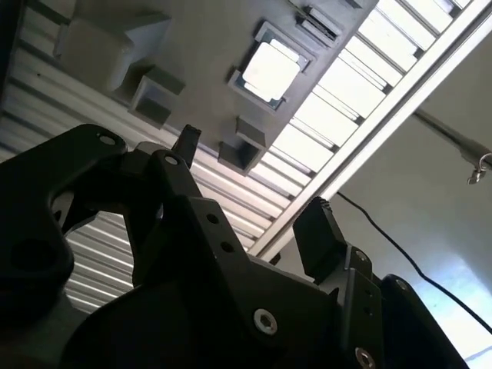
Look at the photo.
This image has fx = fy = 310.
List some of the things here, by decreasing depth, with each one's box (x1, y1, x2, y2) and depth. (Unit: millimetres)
- gray plastic block: [218, 117, 267, 175], 320 mm
- white square block: [243, 42, 301, 101], 275 mm
- gray square holder: [228, 21, 315, 115], 262 mm

